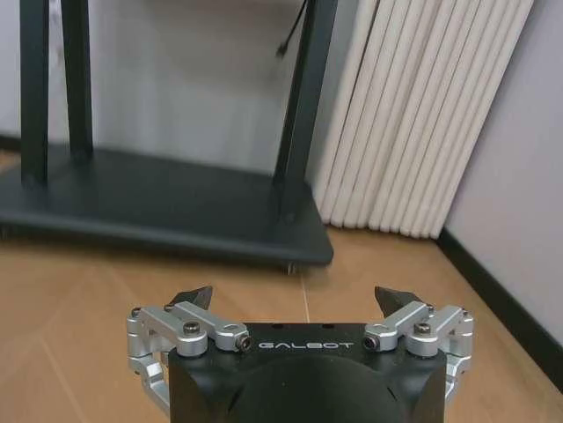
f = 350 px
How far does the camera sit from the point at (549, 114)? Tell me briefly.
I'd estimate 70.8 cm.
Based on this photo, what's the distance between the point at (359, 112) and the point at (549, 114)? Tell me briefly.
approx 38.9 cm
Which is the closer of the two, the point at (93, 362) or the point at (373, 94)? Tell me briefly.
Closer: the point at (93, 362)
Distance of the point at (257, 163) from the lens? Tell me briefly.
Approximately 104.1 cm.
